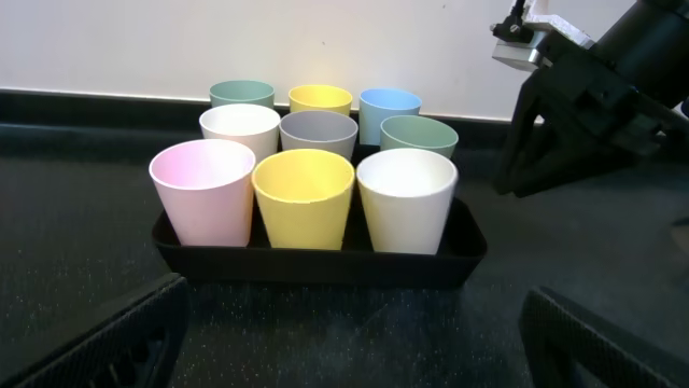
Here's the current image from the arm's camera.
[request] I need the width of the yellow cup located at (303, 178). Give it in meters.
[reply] 0.069 m
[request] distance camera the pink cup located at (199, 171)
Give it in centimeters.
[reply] 29.4 cm
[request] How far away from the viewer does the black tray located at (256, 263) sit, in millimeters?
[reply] 276 mm
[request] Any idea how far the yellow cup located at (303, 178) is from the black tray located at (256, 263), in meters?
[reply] 0.082 m
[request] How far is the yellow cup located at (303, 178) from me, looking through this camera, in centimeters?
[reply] 30.6 cm
